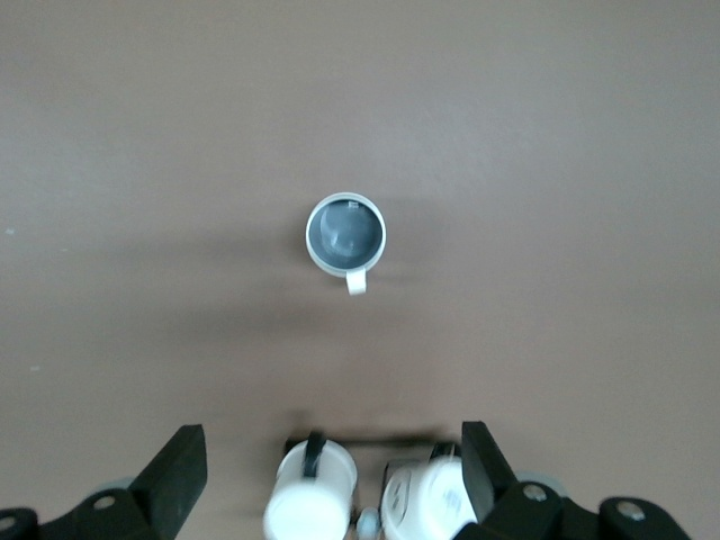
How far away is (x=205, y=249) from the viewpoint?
550 millimetres

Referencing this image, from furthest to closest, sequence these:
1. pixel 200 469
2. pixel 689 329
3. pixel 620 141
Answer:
pixel 689 329 → pixel 620 141 → pixel 200 469

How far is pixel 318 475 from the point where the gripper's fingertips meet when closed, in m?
0.351

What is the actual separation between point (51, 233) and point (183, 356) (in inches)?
9.02

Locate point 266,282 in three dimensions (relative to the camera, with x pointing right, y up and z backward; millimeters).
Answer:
(-124, -14, -557)

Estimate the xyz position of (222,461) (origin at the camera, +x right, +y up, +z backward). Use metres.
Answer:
(-0.198, -0.267, -0.608)

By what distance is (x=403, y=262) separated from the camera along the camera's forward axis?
547 mm

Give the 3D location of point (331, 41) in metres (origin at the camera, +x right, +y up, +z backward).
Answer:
(-0.036, 0.266, -0.499)

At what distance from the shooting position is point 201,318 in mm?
568

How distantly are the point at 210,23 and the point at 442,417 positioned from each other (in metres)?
0.568

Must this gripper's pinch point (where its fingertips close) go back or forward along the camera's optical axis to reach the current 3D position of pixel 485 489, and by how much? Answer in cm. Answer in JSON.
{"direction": "back", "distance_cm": 4.5}

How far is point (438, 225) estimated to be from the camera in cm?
53.6

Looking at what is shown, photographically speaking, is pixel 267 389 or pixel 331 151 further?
pixel 267 389

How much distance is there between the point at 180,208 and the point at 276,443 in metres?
0.340

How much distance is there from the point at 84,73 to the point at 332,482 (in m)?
0.554

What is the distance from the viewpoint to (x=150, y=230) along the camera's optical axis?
54.7 centimetres

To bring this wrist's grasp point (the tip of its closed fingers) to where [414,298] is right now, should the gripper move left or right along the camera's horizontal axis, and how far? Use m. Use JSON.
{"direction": "right", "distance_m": 0.077}

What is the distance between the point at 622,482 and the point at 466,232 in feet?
1.363

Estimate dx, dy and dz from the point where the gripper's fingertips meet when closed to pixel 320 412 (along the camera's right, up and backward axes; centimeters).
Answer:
(-4.7, -13.1, -42.5)

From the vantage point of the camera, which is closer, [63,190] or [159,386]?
[63,190]

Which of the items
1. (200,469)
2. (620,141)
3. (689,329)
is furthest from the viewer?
(689,329)

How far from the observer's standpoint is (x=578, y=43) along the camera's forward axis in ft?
1.613

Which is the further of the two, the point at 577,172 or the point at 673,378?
the point at 673,378

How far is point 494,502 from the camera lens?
0.369ft

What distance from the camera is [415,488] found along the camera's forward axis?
46.0 cm

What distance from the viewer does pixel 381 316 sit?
0.561 metres

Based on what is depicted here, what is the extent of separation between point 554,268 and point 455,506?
0.302 metres
